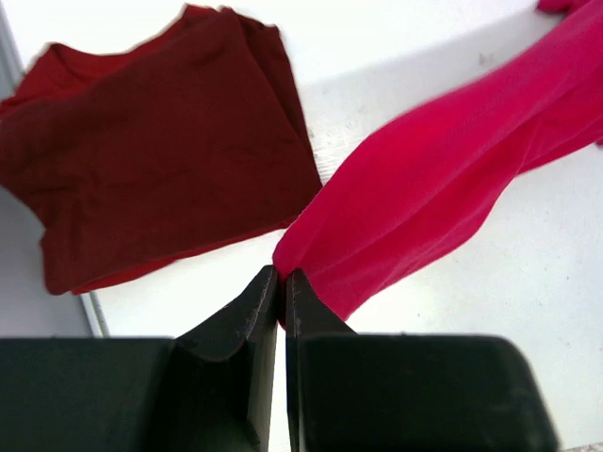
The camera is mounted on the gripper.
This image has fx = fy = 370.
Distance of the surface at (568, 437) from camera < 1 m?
Yes

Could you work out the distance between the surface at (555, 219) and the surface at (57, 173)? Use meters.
About 0.510 m.

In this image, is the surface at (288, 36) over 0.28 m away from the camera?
Yes

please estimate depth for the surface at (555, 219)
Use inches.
That's 15.2 in.

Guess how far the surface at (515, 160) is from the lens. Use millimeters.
Roughly 297 mm from the viewpoint.

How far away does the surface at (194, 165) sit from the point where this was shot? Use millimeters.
The surface at (194, 165) sits about 358 mm away.

